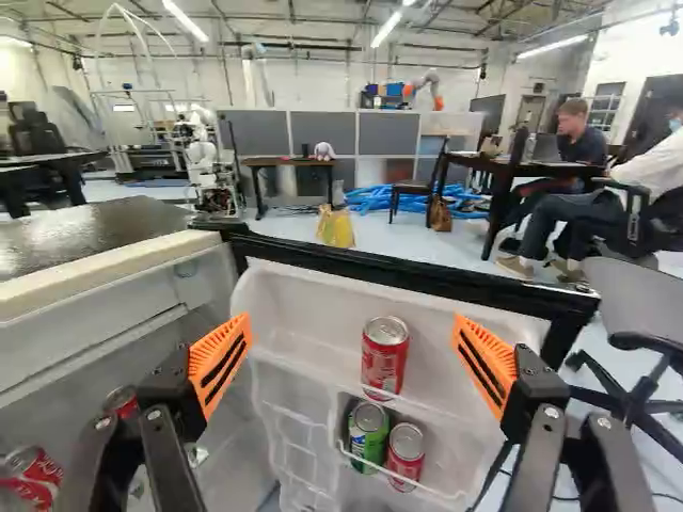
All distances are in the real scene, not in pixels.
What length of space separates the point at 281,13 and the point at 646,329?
27.368ft

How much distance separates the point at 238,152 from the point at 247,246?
10.571 ft

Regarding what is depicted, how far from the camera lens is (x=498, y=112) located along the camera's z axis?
6846 mm

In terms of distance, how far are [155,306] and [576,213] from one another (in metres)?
2.070

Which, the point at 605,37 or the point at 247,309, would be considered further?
the point at 605,37

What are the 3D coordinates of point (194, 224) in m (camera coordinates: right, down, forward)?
(-0.251, -0.068, 0.399)

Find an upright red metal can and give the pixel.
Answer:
[384,361]

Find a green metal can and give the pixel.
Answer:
[367,434]

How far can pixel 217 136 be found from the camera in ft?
9.270

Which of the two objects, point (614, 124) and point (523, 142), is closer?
point (523, 142)

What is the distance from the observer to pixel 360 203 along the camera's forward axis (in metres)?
3.436

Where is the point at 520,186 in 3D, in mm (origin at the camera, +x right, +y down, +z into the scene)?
(1626, -797, 2468)

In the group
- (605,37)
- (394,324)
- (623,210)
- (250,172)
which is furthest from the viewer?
(605,37)

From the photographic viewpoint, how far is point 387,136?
133.36 inches

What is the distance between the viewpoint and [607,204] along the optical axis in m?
1.387

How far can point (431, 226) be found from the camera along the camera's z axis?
2.868m

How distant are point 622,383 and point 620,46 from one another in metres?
7.426

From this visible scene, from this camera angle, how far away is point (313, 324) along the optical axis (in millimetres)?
396

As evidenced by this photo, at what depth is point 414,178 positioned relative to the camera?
374.5cm
